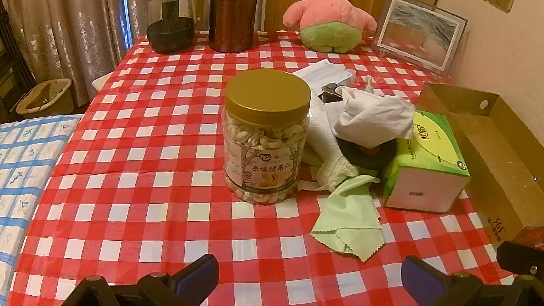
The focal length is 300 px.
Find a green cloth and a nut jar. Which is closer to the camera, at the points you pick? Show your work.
Green cloth: at (348, 227), depth ≈ 34.4 cm
Nut jar: at (266, 121), depth ≈ 28.5 cm
Comparison: 28.5 < 34.4
Closer to the camera: nut jar
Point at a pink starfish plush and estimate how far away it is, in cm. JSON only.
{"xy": [332, 26], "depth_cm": 62.2}
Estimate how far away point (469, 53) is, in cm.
63.8
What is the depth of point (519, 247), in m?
0.147
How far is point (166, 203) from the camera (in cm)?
34.7
